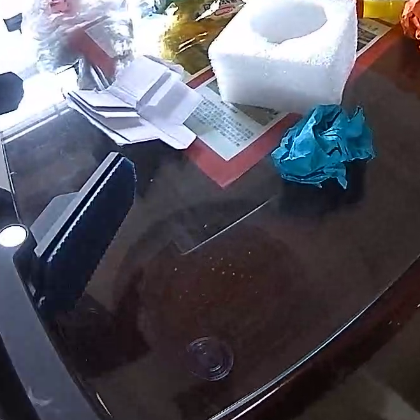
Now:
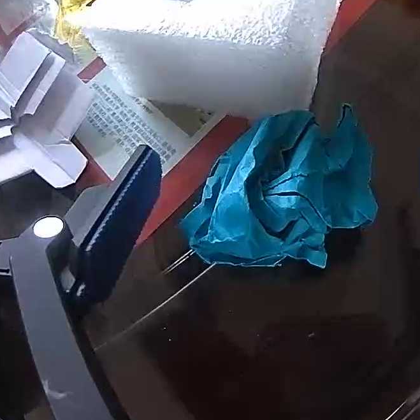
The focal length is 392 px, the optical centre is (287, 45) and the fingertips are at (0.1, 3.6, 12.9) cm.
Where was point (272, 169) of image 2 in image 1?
[322, 127]
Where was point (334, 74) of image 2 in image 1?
[350, 99]
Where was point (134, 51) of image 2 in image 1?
[242, 68]
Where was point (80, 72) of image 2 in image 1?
[187, 84]
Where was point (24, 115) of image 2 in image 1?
[147, 106]
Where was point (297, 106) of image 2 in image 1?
[334, 103]
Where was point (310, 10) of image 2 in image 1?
[342, 56]
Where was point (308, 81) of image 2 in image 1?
[339, 95]
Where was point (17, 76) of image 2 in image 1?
[140, 82]
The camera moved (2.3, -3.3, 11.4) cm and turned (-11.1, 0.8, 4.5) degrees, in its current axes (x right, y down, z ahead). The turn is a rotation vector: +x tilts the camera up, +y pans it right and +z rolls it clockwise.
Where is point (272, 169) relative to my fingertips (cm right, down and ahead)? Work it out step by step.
In image 1: (322, 127)
Lens distortion: small
Without the rotation = (322, 127) rotated by (11.1, -0.8, -4.5) degrees = (319, 47)
Parallax in y = 47 − 169 = -122 px
Pixels from centre = 47 − 45 = 2 px
Depth = (focal length × move down − pixels from centre × move ahead) / parallax = (392 × (-3.3) − 2 × 11.4) / (-122) = (-1293.6 − 22.8) / (-122) = -1316.4 / (-122) = 10.8 cm
Right of the camera = (x − centre x) × depth / focal length = (272 − 287) × 10.8 / 392 = -0.4 cm
Down from the camera = (y − centre y) × depth / focal length = (169 − 45) × 10.8 / 392 = 3.4 cm
Offset = (right, down, depth) − fingertips = (-0.4, 3.4, 10.8) − (0.1, 3.6, 12.9) = (-0.5, -0.2, -2.1) cm
Between the fingers? yes
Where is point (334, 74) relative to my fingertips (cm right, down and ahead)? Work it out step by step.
In image 1: (350, 99)
Lens distortion: small
Without the rotation = (350, 99) rotated by (11.1, -0.8, -4.5) degrees = (345, 18)
Parallax in y = 18 − 74 = -56 px
Pixels from centre = 18 − 45 = -27 px
Depth = (focal length × move down − pixels from centre × move ahead) / parallax = (392 × (-3.3) − (-27) × 11.4) / (-56) = (-1293.6 − (-307.8)) / (-56) = -985.8 / (-56) = 17.6 cm
Right of the camera = (x − centre x) × depth / focal length = (334 − 287) × 17.6 / 392 = 2.1 cm
Down from the camera = (y − centre y) × depth / focal length = (74 − 45) × 17.6 / 392 = 1.3 cm
Offset = (right, down, depth) − fingertips = (2.1, 1.3, 17.6) − (0.1, 3.6, 12.9) = (2.0, -2.3, 4.7) cm
Between the fingers? no
